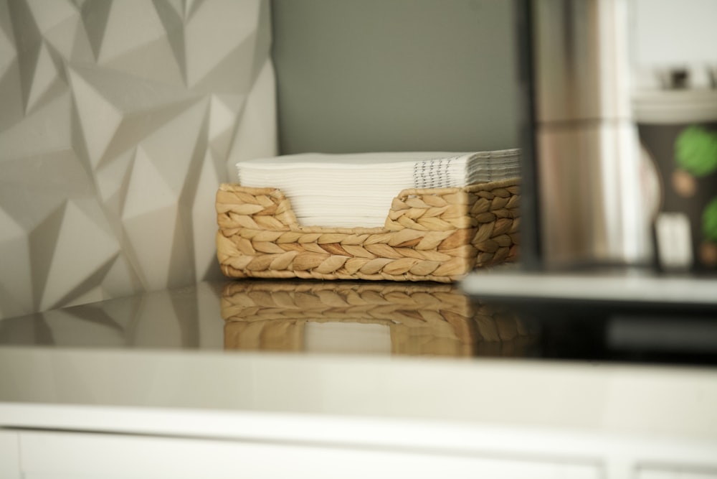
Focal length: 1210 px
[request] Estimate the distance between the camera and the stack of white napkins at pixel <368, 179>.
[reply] The z-distance from the camera to the stack of white napkins at pixel <368, 179> is 34.0 in.
